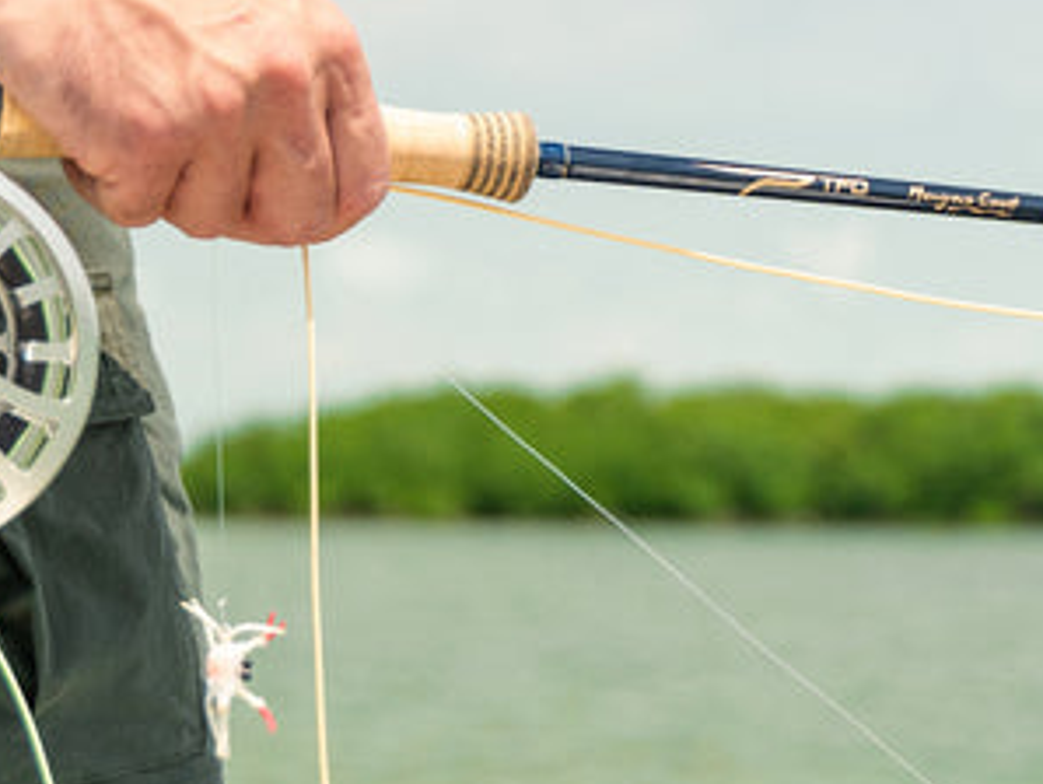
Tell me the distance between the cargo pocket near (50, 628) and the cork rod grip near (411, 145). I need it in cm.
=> Approximately 15.2 cm.
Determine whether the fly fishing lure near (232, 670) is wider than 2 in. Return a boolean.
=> False
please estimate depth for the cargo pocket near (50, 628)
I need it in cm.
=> Approximately 76.8 cm.
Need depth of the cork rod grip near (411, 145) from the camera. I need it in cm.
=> Approximately 80.9 cm.
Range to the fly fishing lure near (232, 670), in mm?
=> Approximately 843 mm.
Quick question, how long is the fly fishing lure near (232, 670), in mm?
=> Approximately 41 mm.
